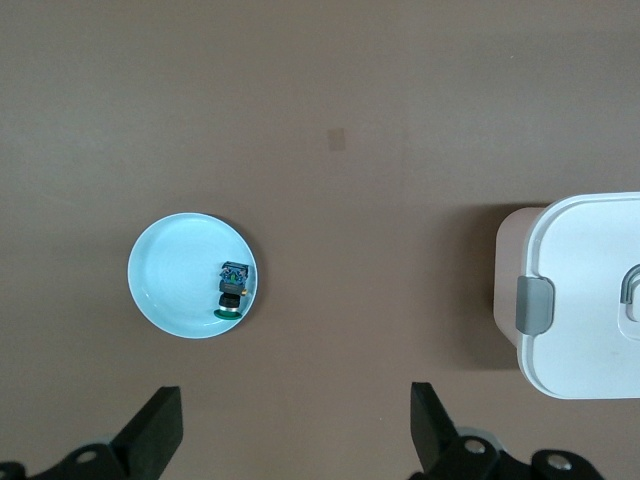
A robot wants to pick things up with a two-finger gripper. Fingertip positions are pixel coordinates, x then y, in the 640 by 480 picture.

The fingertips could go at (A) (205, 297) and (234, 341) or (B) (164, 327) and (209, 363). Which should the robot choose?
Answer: A

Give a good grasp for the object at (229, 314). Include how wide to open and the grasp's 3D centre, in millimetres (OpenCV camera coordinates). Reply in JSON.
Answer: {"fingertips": [[212, 297], [238, 329]], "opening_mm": 61, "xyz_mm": [-144, 103, 572]}

